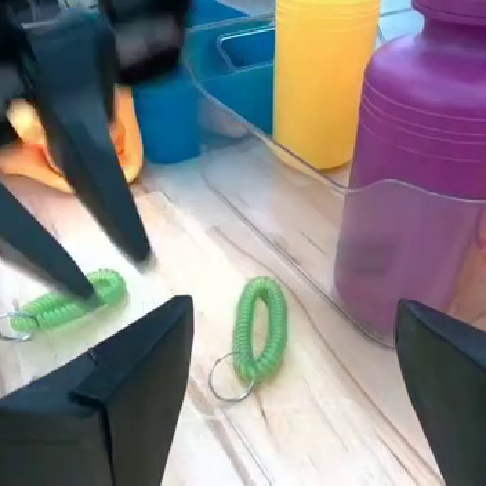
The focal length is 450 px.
**Question:** Would a move to the left bring the gripper in line with the purple bottle at [427, 153]? True or false?
**Answer:** False

**Question:** How far must you still advance to be level with the purple bottle at [427, 153], in mm? A rough figure will do.
**Answer:** 77 millimeters

